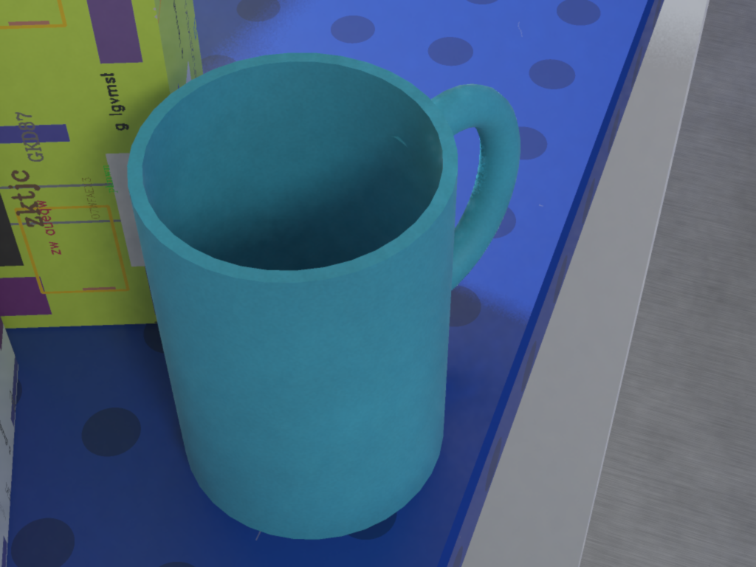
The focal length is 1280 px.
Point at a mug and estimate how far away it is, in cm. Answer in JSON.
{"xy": [332, 346], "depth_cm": 25.3}
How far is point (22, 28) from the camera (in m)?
0.28
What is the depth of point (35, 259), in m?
0.33
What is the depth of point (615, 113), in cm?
41.7
